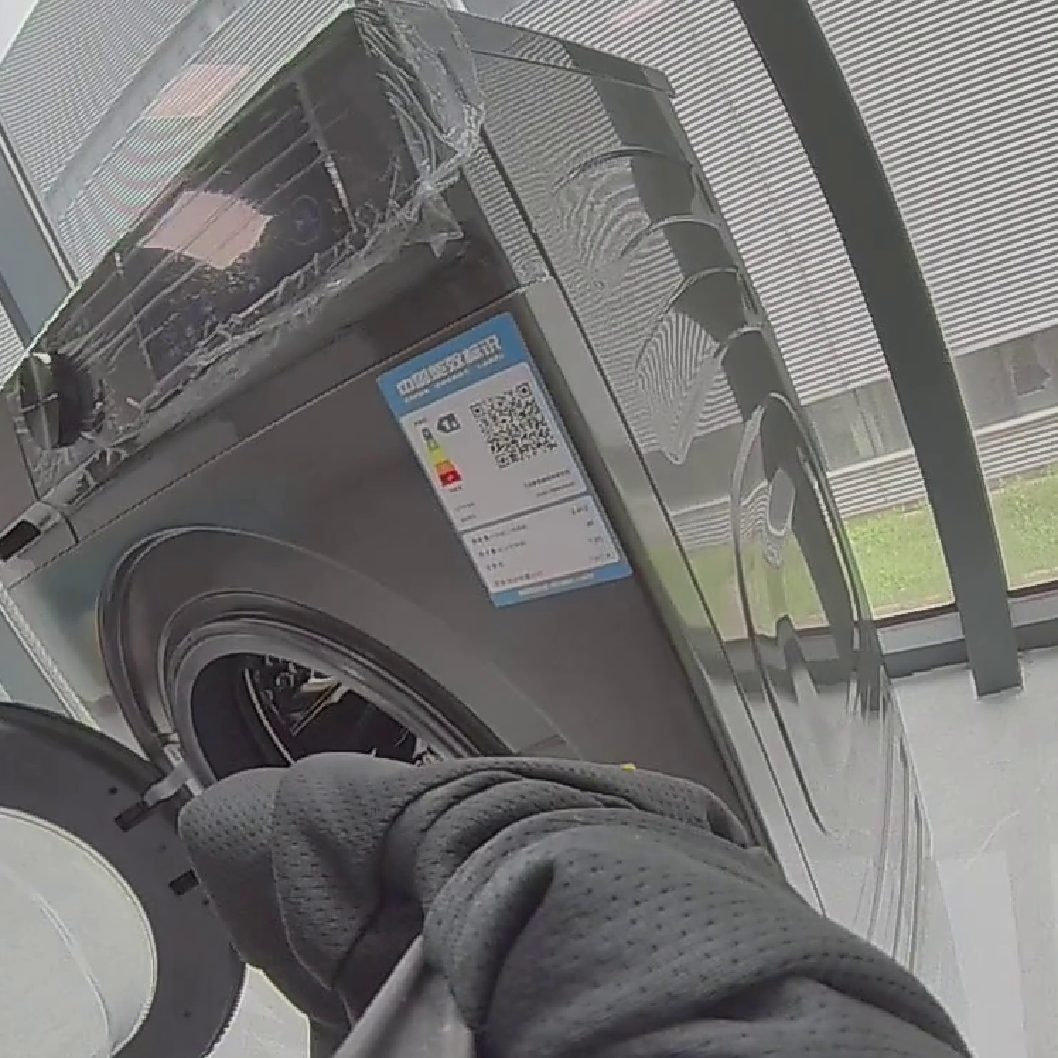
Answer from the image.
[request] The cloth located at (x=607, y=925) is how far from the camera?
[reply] 7.2 cm.
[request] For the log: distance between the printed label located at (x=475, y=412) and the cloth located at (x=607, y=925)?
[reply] 22.1 cm.
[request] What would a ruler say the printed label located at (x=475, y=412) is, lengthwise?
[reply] 10.6 cm.
